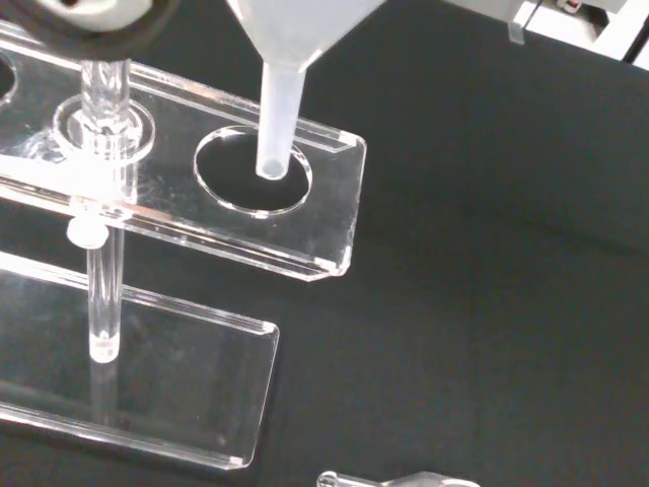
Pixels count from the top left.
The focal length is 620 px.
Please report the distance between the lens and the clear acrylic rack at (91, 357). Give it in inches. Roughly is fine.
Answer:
14 inches
